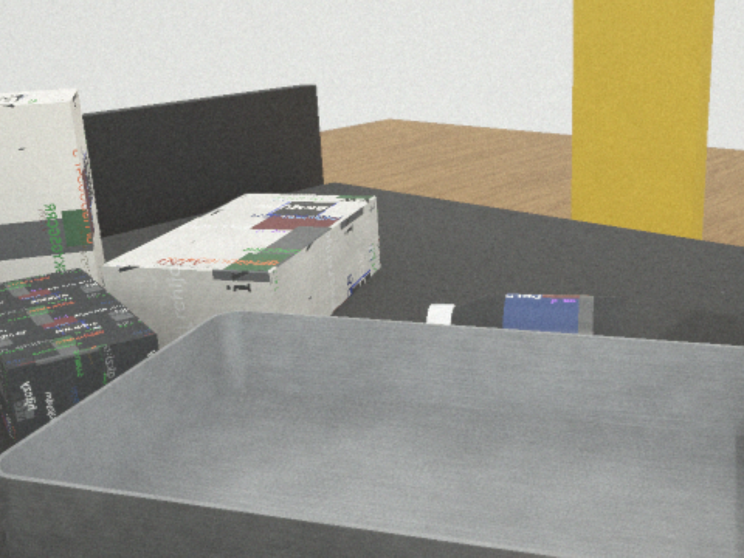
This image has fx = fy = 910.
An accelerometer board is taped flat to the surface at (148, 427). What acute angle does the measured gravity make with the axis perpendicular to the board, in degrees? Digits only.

90

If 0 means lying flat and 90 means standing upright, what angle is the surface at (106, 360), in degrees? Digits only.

90

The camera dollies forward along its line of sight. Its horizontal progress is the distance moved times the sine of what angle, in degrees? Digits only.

72

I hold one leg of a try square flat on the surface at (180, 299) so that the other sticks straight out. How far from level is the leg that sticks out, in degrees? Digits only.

0

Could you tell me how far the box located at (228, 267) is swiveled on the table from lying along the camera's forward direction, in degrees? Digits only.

20

